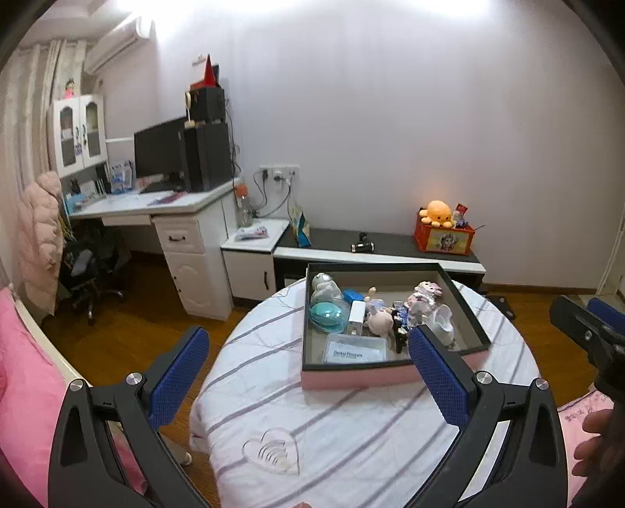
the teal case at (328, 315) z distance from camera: 38 centimeters.
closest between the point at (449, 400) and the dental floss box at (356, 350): The point at (449, 400).
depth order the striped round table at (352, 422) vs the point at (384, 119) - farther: The point at (384, 119).
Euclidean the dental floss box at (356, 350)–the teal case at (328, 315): 9 centimeters.
